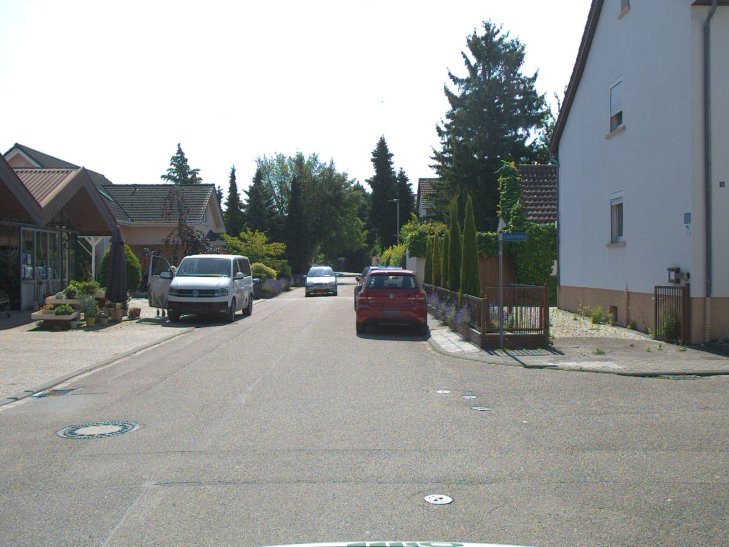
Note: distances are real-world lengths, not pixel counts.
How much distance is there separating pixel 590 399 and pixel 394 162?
61803 mm

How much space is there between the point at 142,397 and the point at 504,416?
4.62m

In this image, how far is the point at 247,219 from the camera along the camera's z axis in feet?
195

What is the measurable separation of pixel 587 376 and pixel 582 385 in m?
1.02

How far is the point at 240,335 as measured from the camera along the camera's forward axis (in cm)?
1746

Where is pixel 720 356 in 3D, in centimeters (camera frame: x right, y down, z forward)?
(607, 135, 1256)

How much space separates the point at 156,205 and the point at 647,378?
129 ft

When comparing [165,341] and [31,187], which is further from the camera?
[31,187]

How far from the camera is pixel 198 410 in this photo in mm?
8317

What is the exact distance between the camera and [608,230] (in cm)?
1918

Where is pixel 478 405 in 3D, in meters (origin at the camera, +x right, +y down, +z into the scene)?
(1.33, 1.47, 8.64)

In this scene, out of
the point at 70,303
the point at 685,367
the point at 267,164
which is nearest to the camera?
the point at 685,367

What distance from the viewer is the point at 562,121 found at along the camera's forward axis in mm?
22980

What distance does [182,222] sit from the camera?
123 ft

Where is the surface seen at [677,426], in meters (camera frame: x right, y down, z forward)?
(3.12, 1.45, 7.33)

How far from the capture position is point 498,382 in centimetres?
1010

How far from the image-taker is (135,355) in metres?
14.1

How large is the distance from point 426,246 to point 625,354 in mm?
16170

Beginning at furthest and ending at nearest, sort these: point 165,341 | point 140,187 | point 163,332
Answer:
point 140,187, point 163,332, point 165,341

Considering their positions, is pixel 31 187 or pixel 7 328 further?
pixel 31 187

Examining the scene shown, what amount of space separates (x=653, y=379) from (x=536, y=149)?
144 feet

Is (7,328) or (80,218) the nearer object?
(7,328)

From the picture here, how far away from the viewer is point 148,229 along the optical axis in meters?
44.1
